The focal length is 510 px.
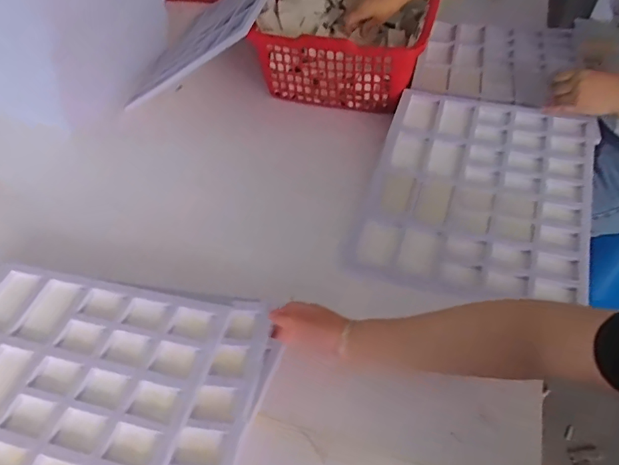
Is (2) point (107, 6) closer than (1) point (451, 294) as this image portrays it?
No

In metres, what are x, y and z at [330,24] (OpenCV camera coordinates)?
(0.044, -0.439, 1.084)

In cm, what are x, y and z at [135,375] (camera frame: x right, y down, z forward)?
(-20.3, 16.7, 60.0)

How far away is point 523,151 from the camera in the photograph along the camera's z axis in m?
0.865

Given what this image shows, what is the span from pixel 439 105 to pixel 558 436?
0.890m

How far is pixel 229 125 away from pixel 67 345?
65.7 cm

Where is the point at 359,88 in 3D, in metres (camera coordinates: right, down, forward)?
(0.097, -0.276, 0.985)

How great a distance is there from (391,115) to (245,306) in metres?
0.545

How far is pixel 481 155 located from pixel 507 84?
299 mm

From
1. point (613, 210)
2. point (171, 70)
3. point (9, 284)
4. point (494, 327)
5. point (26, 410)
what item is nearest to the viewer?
point (494, 327)

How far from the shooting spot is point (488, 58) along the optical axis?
3.540 feet

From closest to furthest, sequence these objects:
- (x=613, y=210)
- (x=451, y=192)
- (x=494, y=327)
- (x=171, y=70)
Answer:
(x=494, y=327) → (x=451, y=192) → (x=613, y=210) → (x=171, y=70)

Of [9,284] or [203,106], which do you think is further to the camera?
[203,106]

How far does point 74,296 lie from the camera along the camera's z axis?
679 mm

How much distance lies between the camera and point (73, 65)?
1031mm

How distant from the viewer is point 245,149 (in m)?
1.191

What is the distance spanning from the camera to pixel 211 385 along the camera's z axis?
592mm

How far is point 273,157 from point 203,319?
24.20 inches

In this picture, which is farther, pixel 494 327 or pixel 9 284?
pixel 9 284

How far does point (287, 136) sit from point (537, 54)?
0.548 meters

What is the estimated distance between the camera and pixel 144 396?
58.3cm

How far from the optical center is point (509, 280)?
0.731 metres

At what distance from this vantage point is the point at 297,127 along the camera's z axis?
3.669ft
